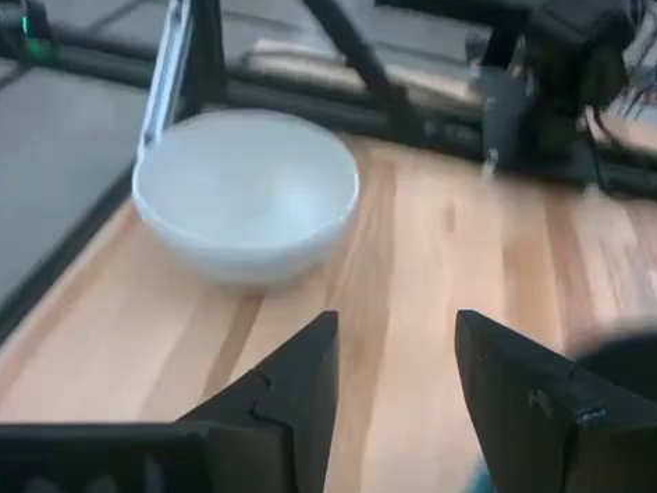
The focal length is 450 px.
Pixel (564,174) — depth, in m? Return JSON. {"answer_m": 0.439}
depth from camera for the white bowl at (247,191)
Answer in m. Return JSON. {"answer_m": 0.387}
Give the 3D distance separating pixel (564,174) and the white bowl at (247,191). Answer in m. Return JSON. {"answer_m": 0.310}
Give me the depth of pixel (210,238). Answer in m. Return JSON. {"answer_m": 0.362}
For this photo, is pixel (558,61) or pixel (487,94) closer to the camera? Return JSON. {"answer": "pixel (558,61)"}
